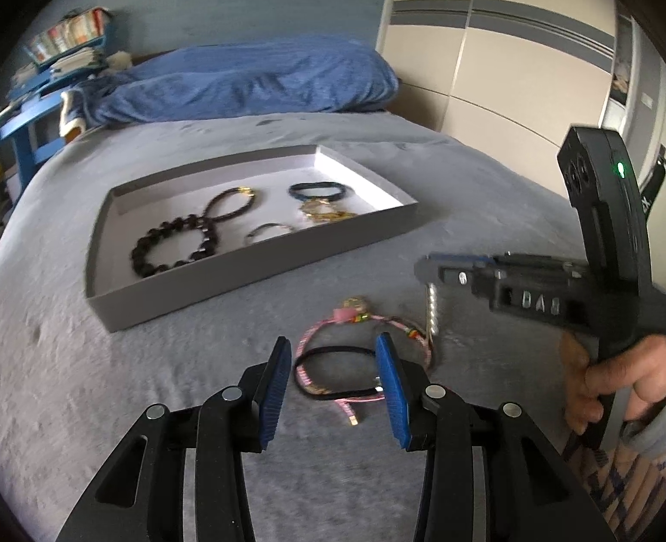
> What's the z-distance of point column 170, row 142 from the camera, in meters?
0.454 m.
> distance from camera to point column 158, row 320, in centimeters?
14.9 cm.
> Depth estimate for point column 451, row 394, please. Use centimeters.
7.1 cm.
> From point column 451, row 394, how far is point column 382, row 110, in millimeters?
1244 mm.
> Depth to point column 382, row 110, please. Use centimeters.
103.2 cm.
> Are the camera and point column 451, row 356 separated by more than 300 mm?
Nope.
